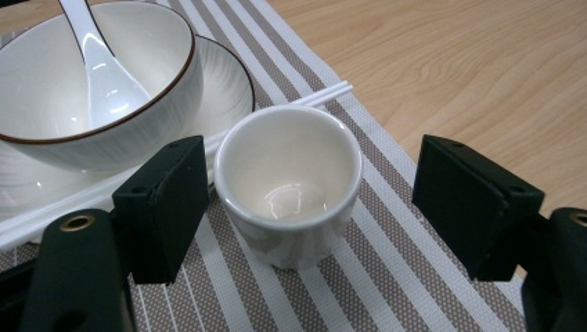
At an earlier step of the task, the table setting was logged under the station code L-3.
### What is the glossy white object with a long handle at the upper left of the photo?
A soup spoon.

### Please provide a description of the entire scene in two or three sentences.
A white cup stands on a grey and white striped placemat laid on a light wooden table, with dark gripper fingers on either side of it. To the left are a white bowl with a brown rim resting on a matching plate, a white spoon in the bowl, and a pair of white chopsticks.

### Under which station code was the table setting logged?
L-3

### Estimate depth: the striped placemat near (388,277).
167 millimetres

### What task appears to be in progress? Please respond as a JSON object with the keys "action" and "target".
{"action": "grasp or release", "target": "white cup"}

